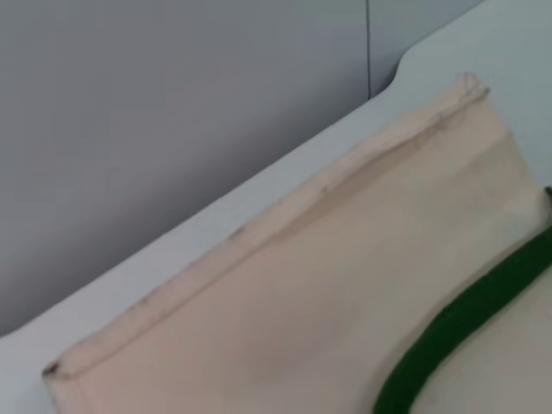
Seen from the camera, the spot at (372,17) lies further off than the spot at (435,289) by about 5 inches.
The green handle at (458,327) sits 10 inches from the camera.
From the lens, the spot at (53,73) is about 11 inches away.
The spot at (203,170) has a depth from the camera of 15 inches.
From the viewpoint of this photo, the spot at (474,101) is 10 inches away.
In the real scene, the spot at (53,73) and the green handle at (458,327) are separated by 10 inches, point to point.
